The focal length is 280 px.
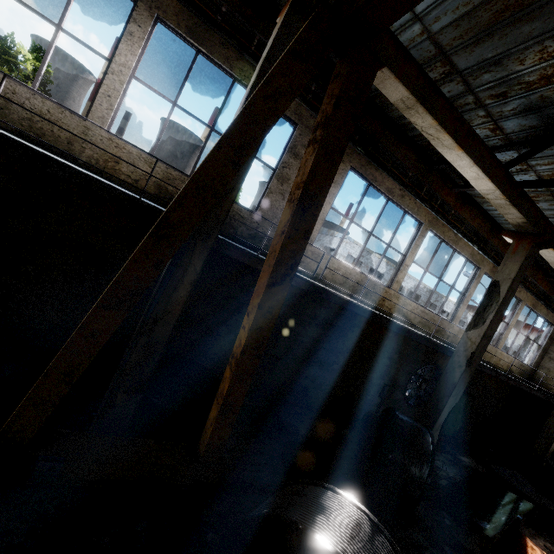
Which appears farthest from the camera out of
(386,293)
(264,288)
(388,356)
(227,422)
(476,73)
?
(388,356)

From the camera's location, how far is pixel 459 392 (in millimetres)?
7699

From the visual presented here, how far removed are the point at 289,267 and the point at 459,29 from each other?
5.92 meters

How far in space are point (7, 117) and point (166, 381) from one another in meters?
5.93

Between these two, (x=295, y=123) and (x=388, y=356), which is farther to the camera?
(x=388, y=356)

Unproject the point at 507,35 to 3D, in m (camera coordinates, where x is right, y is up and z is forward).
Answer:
(4.16, 4.34, 4.99)

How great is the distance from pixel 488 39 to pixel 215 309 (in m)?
8.18

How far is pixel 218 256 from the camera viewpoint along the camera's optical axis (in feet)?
24.2

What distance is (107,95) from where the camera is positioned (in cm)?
572

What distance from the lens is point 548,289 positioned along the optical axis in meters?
14.1

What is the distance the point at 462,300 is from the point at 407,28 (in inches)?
398

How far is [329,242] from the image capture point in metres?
39.0

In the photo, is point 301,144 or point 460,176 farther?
point 460,176

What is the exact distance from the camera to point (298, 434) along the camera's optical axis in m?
7.77

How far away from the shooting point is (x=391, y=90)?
16.5ft

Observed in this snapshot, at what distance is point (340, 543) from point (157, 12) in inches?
356

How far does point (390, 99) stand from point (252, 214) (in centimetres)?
395

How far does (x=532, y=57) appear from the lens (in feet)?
16.9

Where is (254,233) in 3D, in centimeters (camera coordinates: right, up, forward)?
(-61, 120, 760)

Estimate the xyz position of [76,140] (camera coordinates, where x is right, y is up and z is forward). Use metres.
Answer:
(-4.13, 2.81, 5.70)

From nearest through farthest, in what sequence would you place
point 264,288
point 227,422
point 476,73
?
point 264,288, point 227,422, point 476,73

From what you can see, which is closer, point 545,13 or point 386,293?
point 545,13

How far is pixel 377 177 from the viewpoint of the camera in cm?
866
